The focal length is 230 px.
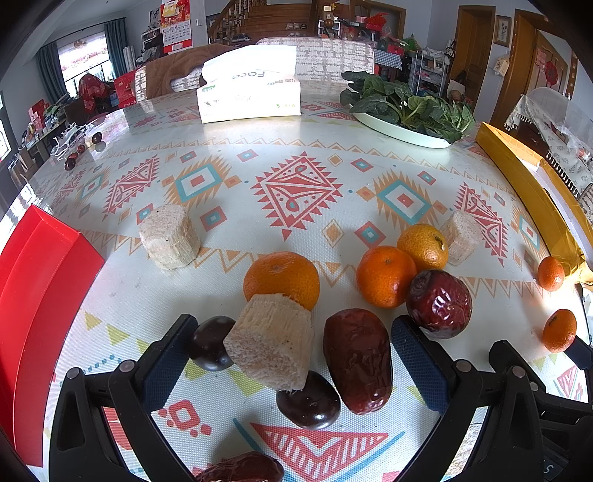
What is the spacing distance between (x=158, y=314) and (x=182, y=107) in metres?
0.425

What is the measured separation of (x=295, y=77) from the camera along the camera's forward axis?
0.246m

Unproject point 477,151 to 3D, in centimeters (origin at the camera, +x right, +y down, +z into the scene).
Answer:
(31.1, -16.9, 26.8)

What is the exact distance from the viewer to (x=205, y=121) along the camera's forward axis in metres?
0.269

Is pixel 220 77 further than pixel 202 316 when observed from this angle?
Yes

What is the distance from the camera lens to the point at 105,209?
17.5cm

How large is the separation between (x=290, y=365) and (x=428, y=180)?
0.716 ft

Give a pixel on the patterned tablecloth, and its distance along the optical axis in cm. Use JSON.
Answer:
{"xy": [297, 156], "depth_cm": 21.3}

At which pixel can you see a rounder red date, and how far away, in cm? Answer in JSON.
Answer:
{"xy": [439, 304], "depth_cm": 8.3}

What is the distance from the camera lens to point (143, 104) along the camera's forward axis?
1.459ft

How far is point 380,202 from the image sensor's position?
17.4 centimetres

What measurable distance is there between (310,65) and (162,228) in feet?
2.547

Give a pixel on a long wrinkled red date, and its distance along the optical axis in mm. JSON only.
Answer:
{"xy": [358, 362], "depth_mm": 80}

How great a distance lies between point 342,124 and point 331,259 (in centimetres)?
21.6

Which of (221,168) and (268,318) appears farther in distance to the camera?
(221,168)

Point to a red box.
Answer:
(41, 297)

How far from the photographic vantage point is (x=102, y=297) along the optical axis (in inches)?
4.71

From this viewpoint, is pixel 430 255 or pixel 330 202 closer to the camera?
pixel 430 255

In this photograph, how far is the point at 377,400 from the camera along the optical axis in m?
0.072

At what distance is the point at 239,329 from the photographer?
0.079 m

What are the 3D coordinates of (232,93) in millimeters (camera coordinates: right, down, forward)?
(-83, -204, 238)
